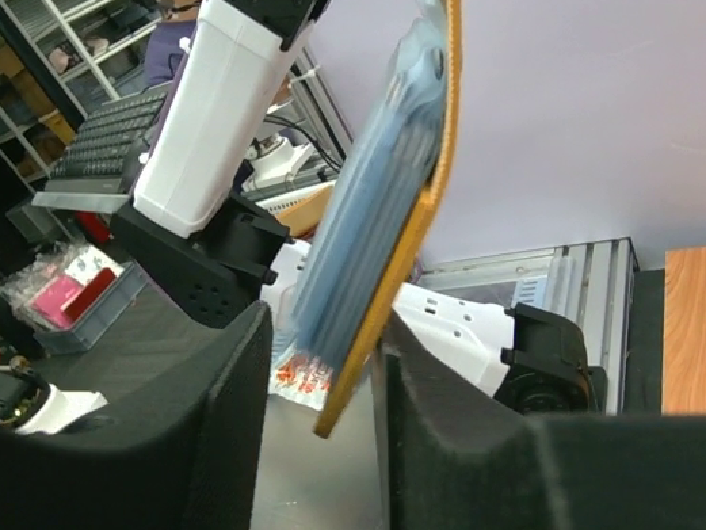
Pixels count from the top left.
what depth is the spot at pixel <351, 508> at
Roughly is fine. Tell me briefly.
It's roughly 587 millimetres from the lens.
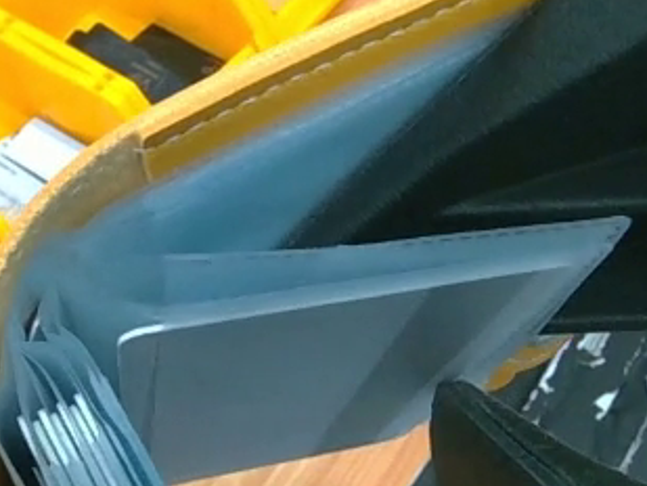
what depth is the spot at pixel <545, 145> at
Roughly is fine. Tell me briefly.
It's roughly 114 millimetres from the lens.
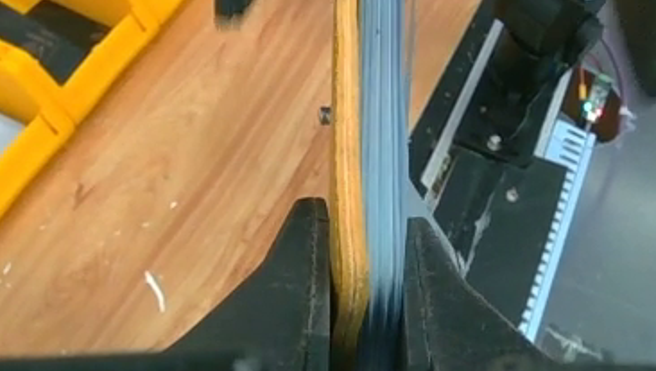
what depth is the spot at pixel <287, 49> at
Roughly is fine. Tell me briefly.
It's roughly 709 millimetres from the lens.
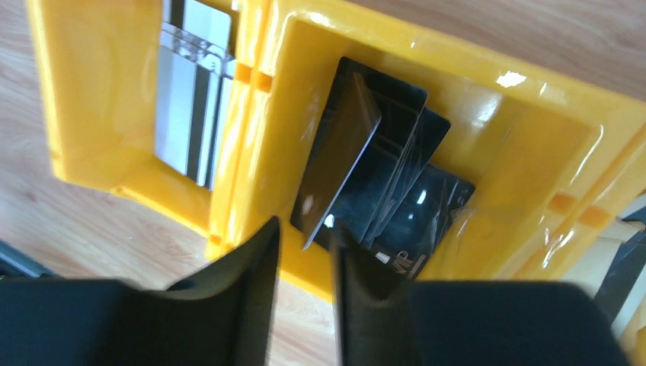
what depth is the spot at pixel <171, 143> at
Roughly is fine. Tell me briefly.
It's roughly 240 millimetres from the lens.
